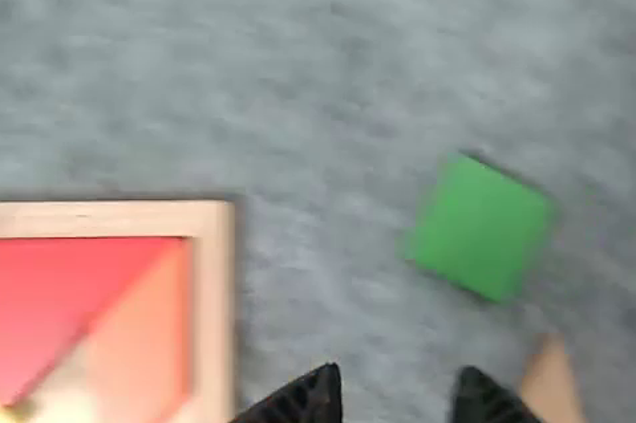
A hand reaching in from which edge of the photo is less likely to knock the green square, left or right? left
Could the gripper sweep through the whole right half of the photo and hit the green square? yes
